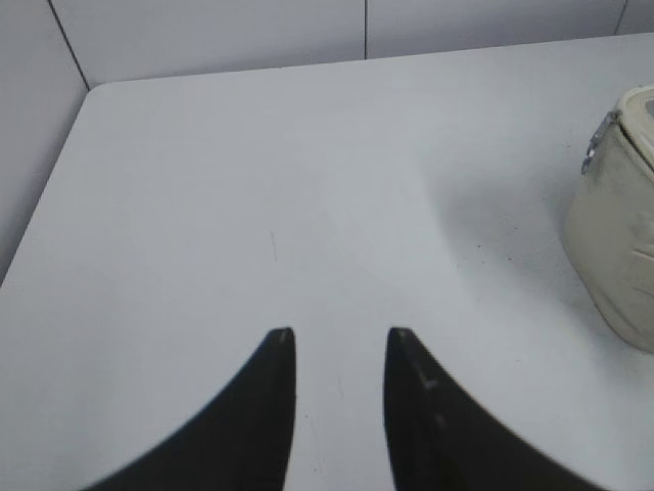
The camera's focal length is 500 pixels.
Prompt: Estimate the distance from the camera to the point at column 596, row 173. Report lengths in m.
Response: Around 0.375 metres.

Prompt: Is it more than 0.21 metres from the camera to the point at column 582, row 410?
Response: yep

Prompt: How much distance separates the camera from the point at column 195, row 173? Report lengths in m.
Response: The point at column 195, row 173 sits about 0.556 metres away.

